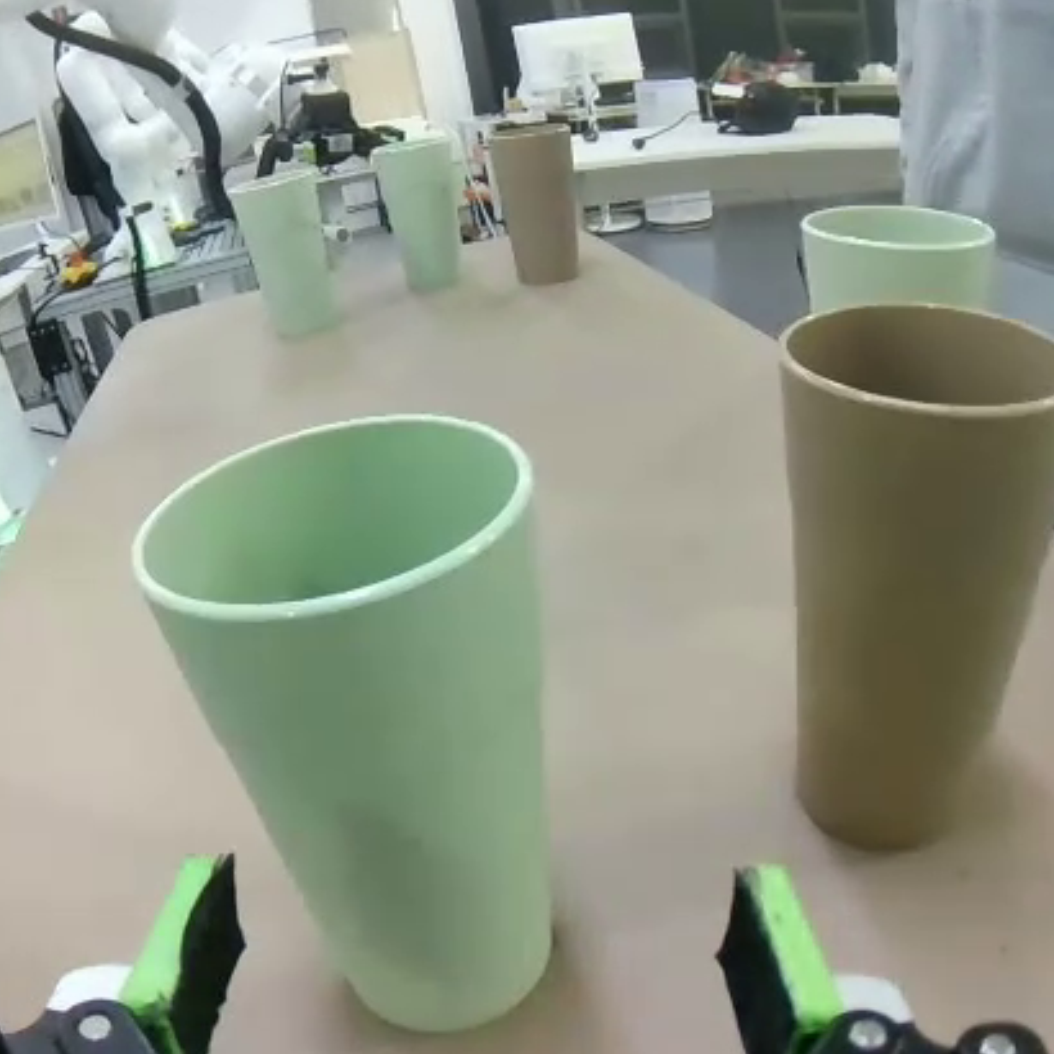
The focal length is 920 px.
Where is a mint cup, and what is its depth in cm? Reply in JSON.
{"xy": [358, 705], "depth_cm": 17.5}
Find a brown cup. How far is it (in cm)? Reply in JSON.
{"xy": [924, 595], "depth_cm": 21.4}
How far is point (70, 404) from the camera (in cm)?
253.6
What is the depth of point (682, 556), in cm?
44.7
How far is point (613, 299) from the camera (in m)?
0.84
